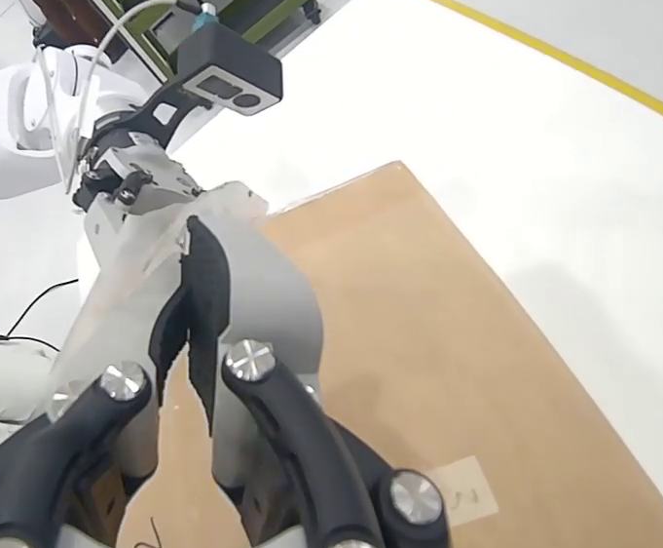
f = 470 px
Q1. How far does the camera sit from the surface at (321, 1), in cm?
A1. About 183.5 cm.

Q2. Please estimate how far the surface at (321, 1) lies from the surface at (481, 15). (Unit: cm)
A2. About 70.1 cm.

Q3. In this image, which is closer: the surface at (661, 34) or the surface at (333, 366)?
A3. The surface at (333, 366).

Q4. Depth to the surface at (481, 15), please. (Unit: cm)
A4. About 143.0 cm.

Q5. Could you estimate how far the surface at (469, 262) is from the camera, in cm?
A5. About 21.8 cm.

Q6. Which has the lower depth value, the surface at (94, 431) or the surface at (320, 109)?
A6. The surface at (94, 431).

